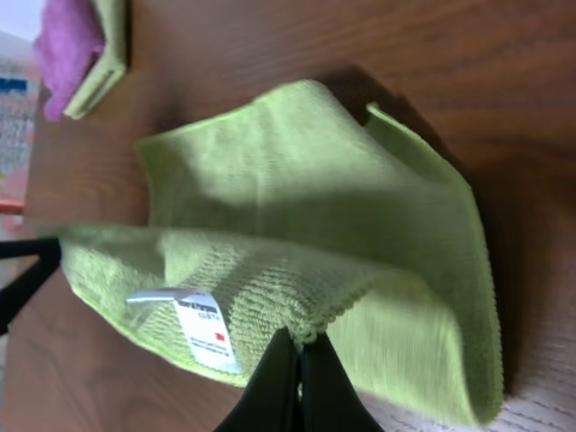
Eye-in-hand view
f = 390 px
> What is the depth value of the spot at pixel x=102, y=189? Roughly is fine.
481 millimetres
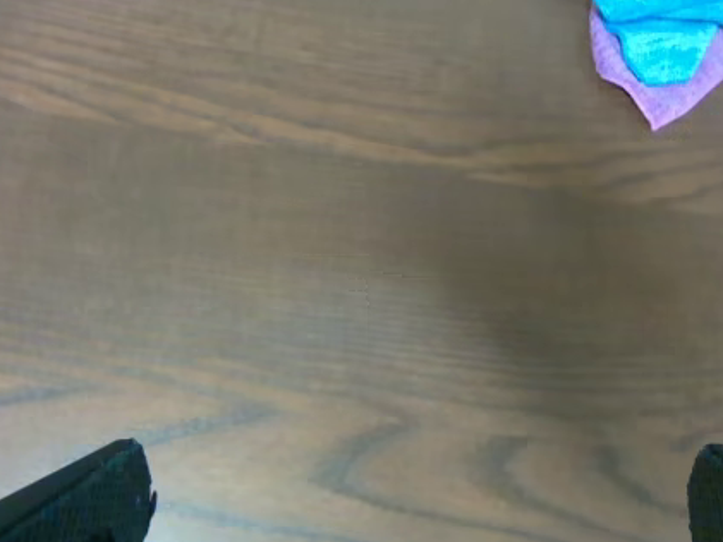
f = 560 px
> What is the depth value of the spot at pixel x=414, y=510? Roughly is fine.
322 millimetres
